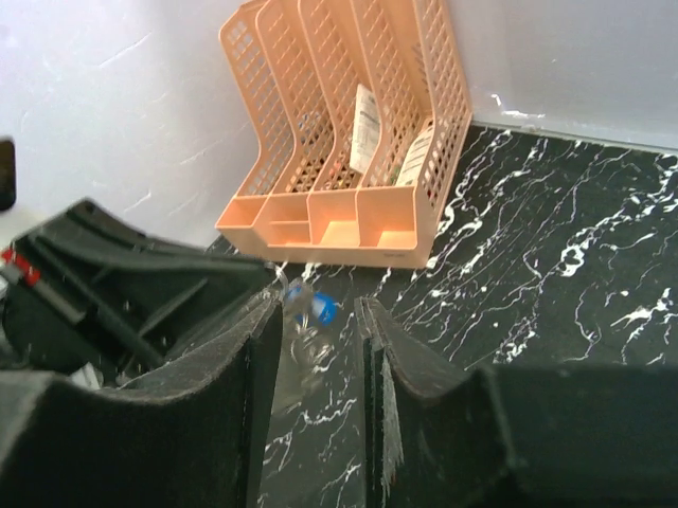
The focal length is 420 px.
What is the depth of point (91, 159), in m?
0.652
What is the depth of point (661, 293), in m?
0.394
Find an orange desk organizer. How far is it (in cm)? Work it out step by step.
Pixel: (300, 55)
Opposite edges: (255, 130), (465, 134)
Apparent span = sqrt((465 - 255)^2 + (134 - 130)^2) = 210 px
Actual span ≈ 35.1 cm
Depth = focal length * actual span / apparent span = 420 * 35.1 / 210 = 70.2 cm
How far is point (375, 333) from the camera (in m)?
0.104
